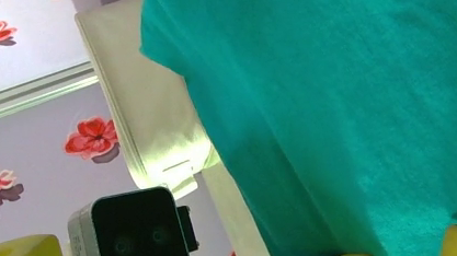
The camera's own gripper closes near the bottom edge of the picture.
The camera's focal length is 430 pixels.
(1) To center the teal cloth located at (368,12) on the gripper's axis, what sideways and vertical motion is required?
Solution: 24 mm to the right, then 49 mm up.
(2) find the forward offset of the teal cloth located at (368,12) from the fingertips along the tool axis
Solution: Approximately 16 mm.
